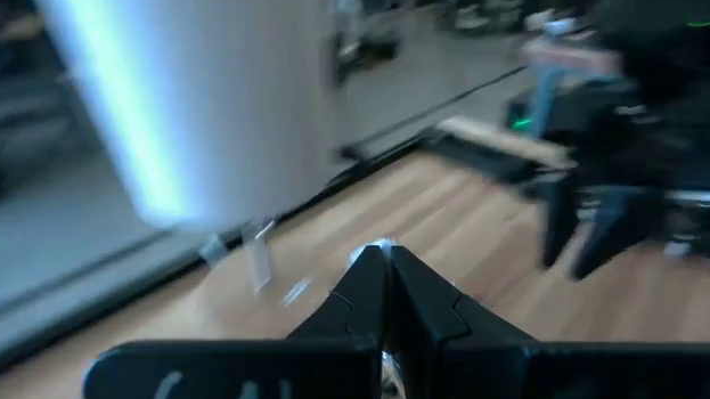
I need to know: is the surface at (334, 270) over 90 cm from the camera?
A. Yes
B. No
B
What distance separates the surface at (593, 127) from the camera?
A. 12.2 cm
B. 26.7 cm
B
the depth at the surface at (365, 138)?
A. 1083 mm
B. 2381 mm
B
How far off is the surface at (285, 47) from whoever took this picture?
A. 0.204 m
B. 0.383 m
A
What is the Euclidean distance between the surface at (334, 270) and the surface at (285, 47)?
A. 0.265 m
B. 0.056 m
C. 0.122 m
A
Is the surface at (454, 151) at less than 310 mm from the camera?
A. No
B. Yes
A
